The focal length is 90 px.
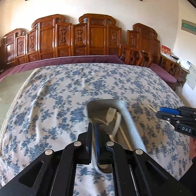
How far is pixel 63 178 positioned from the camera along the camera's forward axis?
0.125 feet

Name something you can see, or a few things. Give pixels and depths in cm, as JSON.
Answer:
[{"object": "dark purple cloth", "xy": [78, 59], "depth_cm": 103.7}, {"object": "grey metal tray", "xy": [128, 119], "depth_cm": 26.2}, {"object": "pale fork", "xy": [109, 115], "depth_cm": 30.3}]

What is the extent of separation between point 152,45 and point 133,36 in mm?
409

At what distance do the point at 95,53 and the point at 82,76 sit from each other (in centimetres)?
87.8

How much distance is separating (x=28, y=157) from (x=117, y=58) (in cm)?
128.9

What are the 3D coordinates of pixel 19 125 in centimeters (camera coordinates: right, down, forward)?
(-28.0, 9.7, 23.3)

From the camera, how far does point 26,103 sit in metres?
0.316

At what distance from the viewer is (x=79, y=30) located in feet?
3.285

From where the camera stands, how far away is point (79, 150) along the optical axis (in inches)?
2.82

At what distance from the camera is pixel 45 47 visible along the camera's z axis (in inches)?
39.74

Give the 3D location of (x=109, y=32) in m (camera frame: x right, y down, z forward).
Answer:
(0.174, -0.933, 1.077)

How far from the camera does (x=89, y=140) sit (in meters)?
0.084

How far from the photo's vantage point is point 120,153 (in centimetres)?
6.5

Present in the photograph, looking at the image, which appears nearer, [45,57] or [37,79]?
[37,79]

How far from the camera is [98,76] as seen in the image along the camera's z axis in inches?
20.28

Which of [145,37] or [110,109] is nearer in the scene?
[110,109]

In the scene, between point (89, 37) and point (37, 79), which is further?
point (89, 37)

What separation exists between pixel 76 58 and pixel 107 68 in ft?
2.008
